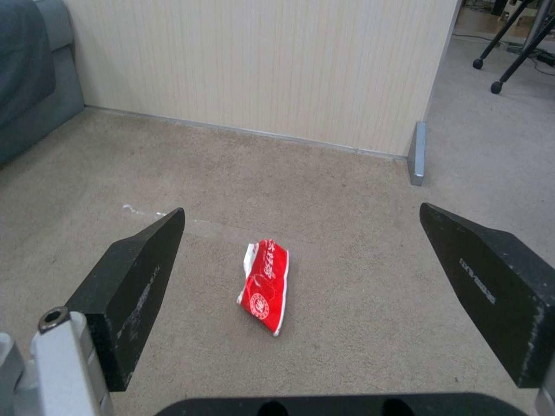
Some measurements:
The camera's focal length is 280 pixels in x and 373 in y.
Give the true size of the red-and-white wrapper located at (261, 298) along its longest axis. 15.0 cm
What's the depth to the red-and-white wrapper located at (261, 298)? 52.9 cm
